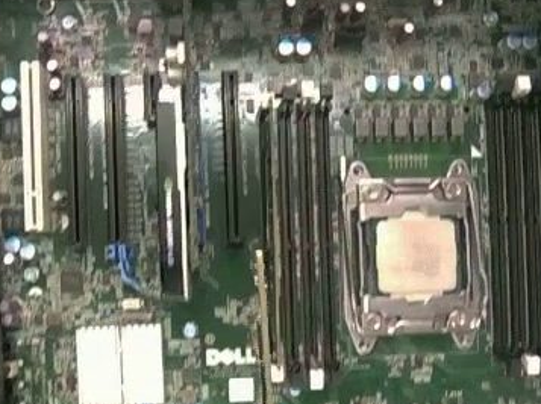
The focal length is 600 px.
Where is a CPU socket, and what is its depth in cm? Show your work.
Pixel: (412, 265)
Endpoints: (408, 179), (417, 333)
Size in pixels = sqrt((417 - 408)**2 + (333 - 179)**2) = 154 px
Real size ~ 8.3 cm
Distance = focal length * real size / size in pixels = 600 * 8.3 / 154 = 32.3 cm
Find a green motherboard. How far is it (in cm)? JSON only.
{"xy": [365, 139], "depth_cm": 32.4}
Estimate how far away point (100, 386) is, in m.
0.310
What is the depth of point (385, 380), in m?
0.326
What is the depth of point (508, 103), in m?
0.324
